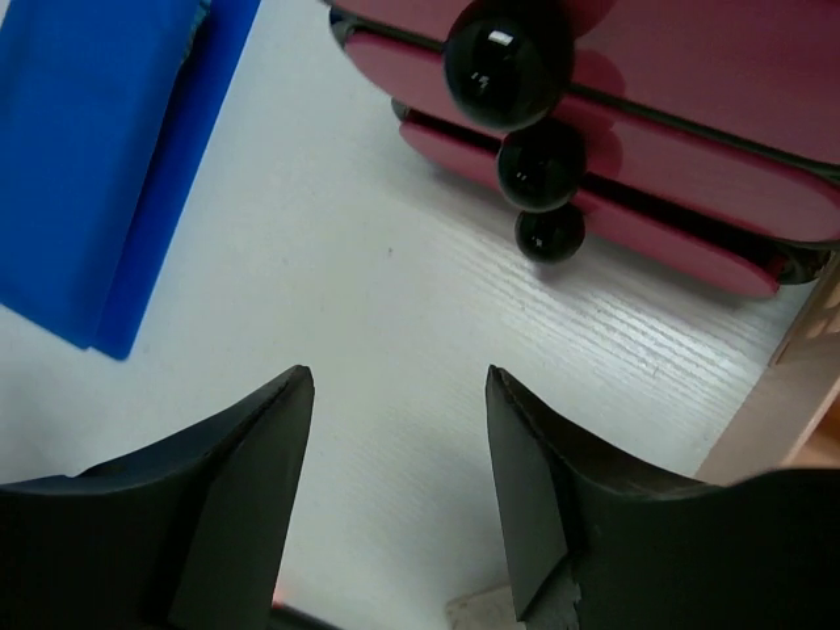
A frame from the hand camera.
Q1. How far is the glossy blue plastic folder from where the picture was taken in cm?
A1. approximately 36.2 cm

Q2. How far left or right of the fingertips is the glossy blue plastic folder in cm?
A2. left by 21.9 cm

